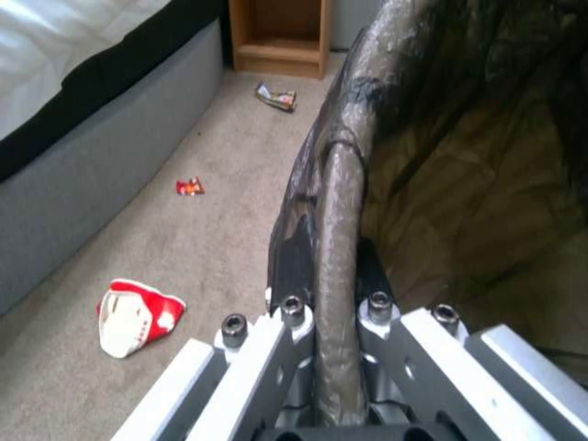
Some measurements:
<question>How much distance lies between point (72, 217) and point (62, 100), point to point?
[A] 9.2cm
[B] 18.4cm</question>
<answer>[B]</answer>
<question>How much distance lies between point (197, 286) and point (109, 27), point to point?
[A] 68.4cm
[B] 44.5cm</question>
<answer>[B]</answer>
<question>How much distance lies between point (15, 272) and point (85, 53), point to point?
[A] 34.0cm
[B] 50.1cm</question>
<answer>[A]</answer>
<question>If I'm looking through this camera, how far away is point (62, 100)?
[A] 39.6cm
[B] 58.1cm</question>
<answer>[B]</answer>
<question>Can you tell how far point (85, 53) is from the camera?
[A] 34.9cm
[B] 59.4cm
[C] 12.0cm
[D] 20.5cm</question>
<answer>[B]</answer>
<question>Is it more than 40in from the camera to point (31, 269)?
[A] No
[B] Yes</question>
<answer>[A]</answer>
